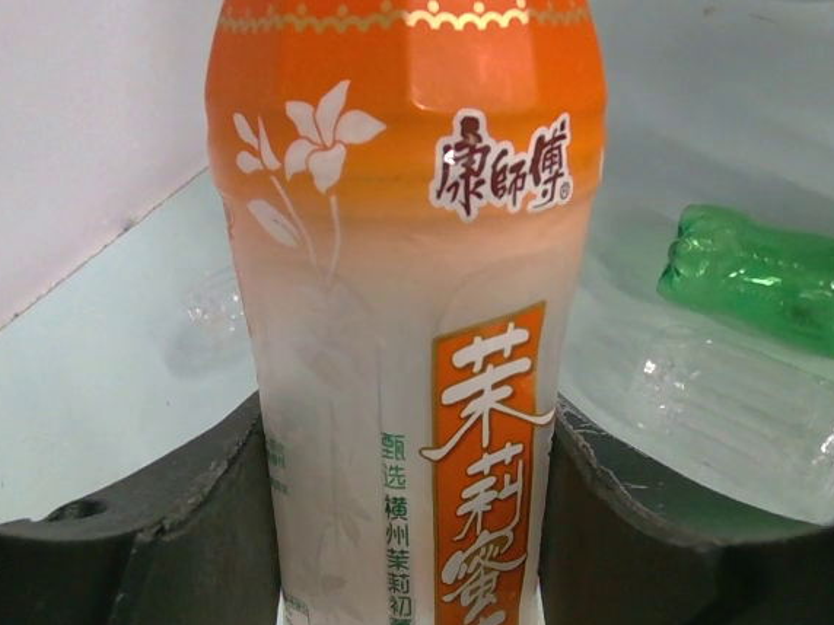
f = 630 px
Which side of the fingers is the green bottle seen at (823, 292) on, and how far over?
Answer: That's 20.4cm to the right.
how much distance between gripper fingers and the orange bottle seen at (406, 85)
Answer: Roughly 8.9cm.
Is the green bottle seen at (823, 292) beyond where the jaws end up after a 5cm advance along their pointing direction?
Answer: Yes.
